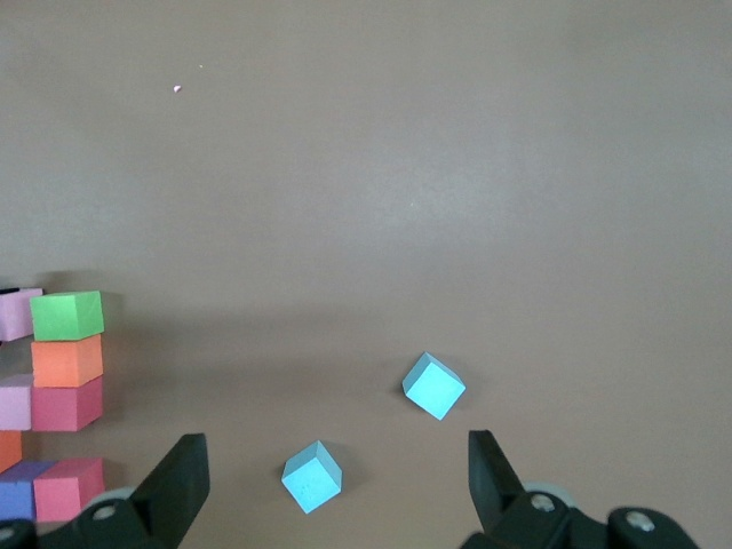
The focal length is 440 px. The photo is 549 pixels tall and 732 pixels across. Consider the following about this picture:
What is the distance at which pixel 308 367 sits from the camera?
650 millimetres

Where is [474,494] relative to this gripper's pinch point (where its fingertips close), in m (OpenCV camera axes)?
(0.046, 0.014, -0.016)

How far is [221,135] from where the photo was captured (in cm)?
62.2

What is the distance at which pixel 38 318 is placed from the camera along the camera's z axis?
575 millimetres

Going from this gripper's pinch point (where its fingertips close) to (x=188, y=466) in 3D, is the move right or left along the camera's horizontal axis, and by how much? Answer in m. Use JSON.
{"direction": "left", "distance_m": 0.045}

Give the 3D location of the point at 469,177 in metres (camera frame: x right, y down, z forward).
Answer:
(0.144, -0.141, 0.633)

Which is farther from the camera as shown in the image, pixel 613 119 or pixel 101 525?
pixel 613 119

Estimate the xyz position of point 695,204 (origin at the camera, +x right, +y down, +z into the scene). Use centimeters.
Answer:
(47.9, -10.6, 64.2)

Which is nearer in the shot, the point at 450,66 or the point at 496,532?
the point at 496,532

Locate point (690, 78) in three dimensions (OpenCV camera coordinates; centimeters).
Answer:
(45.9, -28.3, 62.7)

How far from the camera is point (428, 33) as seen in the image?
0.61 meters

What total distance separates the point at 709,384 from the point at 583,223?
317 mm

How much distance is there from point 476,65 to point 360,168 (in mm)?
218

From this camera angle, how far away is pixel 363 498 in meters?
0.67

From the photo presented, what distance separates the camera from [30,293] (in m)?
0.60

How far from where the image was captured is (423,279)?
64.3cm

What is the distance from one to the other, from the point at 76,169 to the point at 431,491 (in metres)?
0.70

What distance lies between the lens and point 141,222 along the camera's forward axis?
0.63 meters

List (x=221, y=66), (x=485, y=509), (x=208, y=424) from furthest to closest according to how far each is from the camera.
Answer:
(x=208, y=424), (x=221, y=66), (x=485, y=509)

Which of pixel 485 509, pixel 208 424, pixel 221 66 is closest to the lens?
pixel 485 509

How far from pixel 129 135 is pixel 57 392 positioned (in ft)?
1.19

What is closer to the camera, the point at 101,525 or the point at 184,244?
the point at 101,525

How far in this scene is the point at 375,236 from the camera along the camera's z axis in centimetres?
63.7

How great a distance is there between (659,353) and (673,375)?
1.61 inches

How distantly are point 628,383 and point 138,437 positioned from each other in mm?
739

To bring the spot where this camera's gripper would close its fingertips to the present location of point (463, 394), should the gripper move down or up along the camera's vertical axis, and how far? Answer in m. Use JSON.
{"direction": "down", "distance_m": 0.115}

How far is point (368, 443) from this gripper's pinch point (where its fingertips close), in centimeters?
53.3
